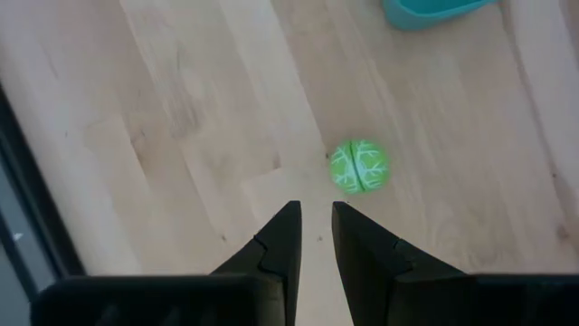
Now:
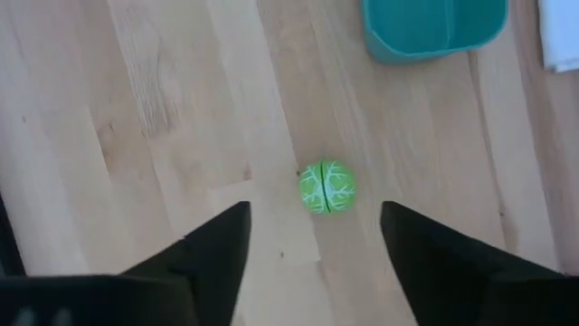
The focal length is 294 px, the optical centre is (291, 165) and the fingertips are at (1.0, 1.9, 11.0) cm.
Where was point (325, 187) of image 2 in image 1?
[356, 166]
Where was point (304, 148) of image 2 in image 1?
[331, 129]
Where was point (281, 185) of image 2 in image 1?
[312, 169]
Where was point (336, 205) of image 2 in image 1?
[369, 183]
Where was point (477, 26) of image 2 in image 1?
out of view
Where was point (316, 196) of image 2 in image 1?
[348, 176]
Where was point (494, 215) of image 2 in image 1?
[545, 177]
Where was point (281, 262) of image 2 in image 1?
[320, 246]
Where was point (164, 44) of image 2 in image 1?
[181, 44]
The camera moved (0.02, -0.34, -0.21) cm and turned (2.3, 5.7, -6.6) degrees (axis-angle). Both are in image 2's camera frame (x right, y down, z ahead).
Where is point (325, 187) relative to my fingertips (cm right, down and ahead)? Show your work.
In image 1: (356, 166)
Lens distortion: small
Corrected for the turn = (356, 166) rotated by (-2.3, -5.7, 6.6) degrees = (325, 183)
Shift in y = 183 − 187 = -4 px, too small to triangulate
Estimated depth ≈ 25.0 cm
Right of the camera = (x − centre x) × depth / focal length = (325 − 291) × 25.0 / 294 = 2.9 cm
Down from the camera = (y − centre y) × depth / focal length = (187 − 165) × 25.0 / 294 = 1.9 cm
Offset = (right, down, depth) − fingertips = (2.9, 1.9, 25.0) − (1.0, 1.9, 11.0) = (1.9, 0.0, 14.0) cm
Would the fingertips close on that exact spot? no
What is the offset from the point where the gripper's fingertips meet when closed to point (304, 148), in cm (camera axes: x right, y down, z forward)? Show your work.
In image 1: (331, 129)
Lens distortion: small
Corrected for the turn = (331, 129) rotated by (-2.3, -5.7, 6.6) degrees = (305, 144)
Shift in y = 144 − 148 = -4 px, too small to triangulate
Estimated depth ≈ 28.6 cm
Right of the camera = (x − centre x) × depth / focal length = (304 − 291) × 28.6 / 294 = 1.3 cm
Down from the camera = (y − centre y) × depth / focal length = (148 − 165) × 28.6 / 294 = -1.7 cm
Offset = (right, down, depth) − fingertips = (1.3, -1.7, 28.6) − (1.0, 1.9, 11.0) = (0.3, -3.6, 17.6) cm
Would the fingertips close on that exact spot? no
